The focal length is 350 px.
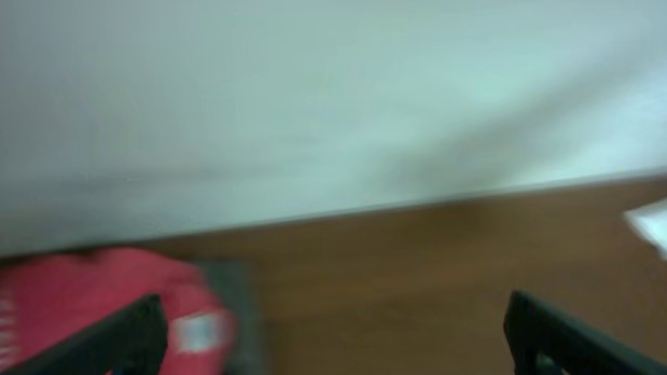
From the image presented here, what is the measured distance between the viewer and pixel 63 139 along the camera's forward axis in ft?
1.186

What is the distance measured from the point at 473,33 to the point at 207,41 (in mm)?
265

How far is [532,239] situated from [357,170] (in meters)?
0.327

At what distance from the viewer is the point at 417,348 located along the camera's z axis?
0.450m

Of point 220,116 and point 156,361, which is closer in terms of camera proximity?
point 156,361

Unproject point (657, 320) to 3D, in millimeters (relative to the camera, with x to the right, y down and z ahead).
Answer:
(472, 194, 498)

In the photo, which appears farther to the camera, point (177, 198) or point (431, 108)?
point (177, 198)

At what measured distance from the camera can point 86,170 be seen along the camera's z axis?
1.308 feet

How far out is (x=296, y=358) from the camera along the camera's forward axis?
0.433 metres

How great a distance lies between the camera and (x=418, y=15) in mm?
333

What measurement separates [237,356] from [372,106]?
0.312 m

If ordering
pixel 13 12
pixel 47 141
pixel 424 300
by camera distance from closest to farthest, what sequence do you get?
1. pixel 13 12
2. pixel 47 141
3. pixel 424 300

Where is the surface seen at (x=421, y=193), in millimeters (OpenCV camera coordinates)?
(146, 10, 577)

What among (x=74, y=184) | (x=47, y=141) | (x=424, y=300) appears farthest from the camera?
(x=424, y=300)

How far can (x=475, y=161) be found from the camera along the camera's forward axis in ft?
1.762

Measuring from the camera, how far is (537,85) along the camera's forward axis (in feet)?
1.437

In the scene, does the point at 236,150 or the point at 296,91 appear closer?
the point at 296,91

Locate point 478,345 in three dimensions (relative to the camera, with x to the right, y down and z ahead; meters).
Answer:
(0.193, 0.209, 0.458)

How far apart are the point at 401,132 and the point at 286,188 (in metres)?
0.176

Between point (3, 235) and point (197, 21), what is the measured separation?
0.399 m

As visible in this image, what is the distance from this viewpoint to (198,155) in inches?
16.37

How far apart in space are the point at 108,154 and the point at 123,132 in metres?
0.040

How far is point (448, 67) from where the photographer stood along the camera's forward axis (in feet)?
1.273
